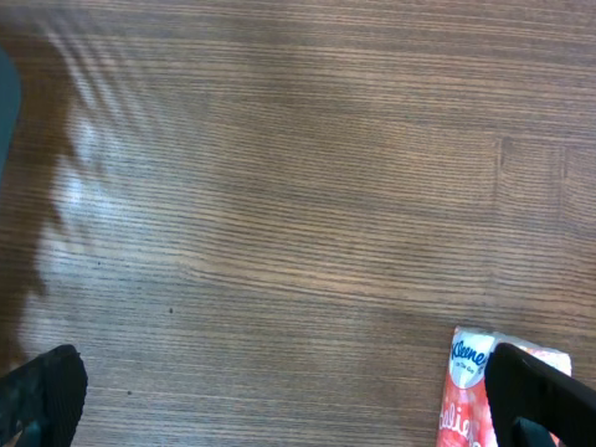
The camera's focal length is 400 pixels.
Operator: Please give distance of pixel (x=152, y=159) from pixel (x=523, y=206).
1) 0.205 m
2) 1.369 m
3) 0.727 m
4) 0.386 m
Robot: 1
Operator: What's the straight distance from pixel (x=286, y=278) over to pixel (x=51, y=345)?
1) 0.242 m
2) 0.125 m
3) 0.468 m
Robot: 2
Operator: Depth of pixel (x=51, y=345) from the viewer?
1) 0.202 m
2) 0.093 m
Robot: 1
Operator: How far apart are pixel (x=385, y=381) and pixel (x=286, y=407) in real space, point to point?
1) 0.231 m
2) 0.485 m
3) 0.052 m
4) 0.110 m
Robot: 3
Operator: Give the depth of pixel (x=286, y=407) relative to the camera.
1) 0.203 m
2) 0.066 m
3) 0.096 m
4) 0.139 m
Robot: 1
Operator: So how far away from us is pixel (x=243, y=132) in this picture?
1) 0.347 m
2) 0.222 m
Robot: 2
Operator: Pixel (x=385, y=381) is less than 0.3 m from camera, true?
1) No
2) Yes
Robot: 2
